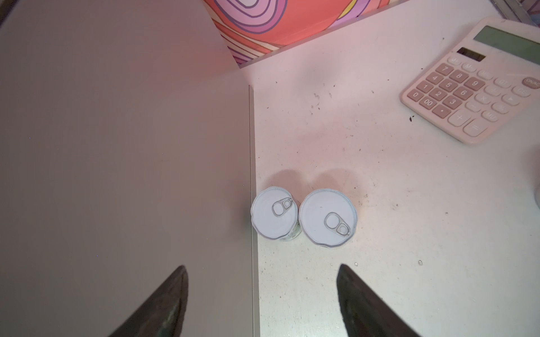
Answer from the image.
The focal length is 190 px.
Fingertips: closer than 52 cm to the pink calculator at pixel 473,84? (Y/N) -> Y
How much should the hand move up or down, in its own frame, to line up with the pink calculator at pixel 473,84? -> 6.6 cm up
